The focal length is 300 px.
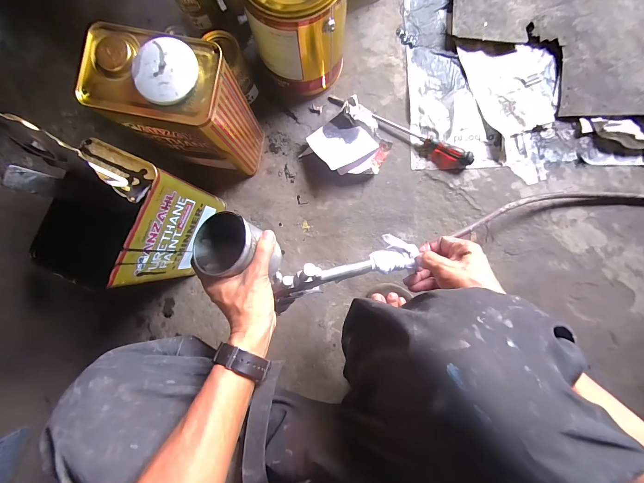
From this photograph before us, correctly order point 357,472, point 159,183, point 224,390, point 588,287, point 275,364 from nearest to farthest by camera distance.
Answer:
point 357,472
point 224,390
point 159,183
point 275,364
point 588,287

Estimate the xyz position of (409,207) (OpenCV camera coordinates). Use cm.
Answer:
(17.8, -7.0, 60.7)

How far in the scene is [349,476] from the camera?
260 mm

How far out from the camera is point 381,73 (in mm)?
613

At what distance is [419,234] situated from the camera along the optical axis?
608 millimetres

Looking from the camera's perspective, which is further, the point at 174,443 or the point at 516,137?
the point at 516,137

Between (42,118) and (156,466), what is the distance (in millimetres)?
718

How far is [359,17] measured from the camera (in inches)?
24.10

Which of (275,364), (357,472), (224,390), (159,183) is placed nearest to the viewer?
(357,472)

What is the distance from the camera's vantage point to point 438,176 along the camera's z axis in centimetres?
60.9

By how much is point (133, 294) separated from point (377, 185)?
0.560 meters

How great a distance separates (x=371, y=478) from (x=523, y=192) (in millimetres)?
592

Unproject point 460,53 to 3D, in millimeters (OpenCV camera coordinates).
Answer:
(283, -384, 607)

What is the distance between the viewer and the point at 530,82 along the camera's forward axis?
0.608 m

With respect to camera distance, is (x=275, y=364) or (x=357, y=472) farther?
(x=275, y=364)

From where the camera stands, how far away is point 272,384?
37.1 cm

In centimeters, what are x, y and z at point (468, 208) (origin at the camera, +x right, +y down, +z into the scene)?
(30.0, -6.8, 60.8)

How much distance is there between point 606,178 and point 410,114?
42.2 cm

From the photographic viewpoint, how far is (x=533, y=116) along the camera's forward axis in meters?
0.604

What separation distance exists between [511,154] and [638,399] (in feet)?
1.760

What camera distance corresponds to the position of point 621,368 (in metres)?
0.584

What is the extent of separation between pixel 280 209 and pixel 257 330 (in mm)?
325

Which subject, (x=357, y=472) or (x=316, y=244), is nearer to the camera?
(x=357, y=472)
